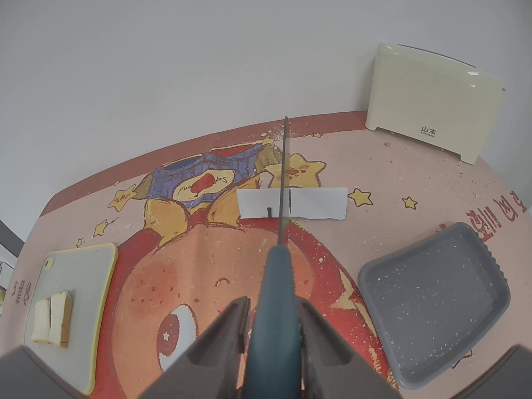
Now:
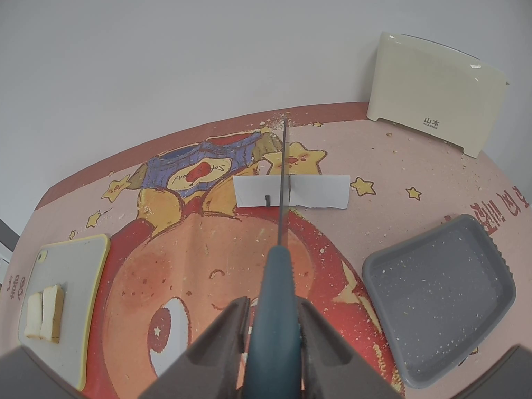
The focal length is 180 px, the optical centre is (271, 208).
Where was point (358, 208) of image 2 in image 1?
[356, 218]
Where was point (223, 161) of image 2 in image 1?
[226, 173]
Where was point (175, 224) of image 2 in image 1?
[181, 234]
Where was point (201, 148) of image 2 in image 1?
[205, 159]
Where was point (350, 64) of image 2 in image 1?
[348, 74]
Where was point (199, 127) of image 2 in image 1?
[202, 138]
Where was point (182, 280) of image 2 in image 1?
[189, 288]
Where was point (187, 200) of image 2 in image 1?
[193, 211]
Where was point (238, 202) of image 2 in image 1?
[241, 213]
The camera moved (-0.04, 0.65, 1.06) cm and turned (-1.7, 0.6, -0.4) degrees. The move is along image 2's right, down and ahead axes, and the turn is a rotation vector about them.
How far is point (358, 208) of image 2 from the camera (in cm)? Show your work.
Match in image 1: (356, 218)
Lens distortion: small
With the camera's turn undone = (356, 218) rotated by (1.7, -0.6, 0.4) degrees = (354, 213)
Disparity in y = 213 - 208 = 5 px, too small to triangulate
Estimated depth: about 17.4 cm
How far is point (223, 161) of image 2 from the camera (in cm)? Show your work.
Match in image 1: (226, 173)
Lens distortion: small
With the camera's turn undone = (226, 173) rotated by (1.7, -0.6, 0.4) degrees = (224, 167)
Disparity in y = 167 - 161 = 6 px, too small to triangulate
Estimated depth: about 25.2 cm
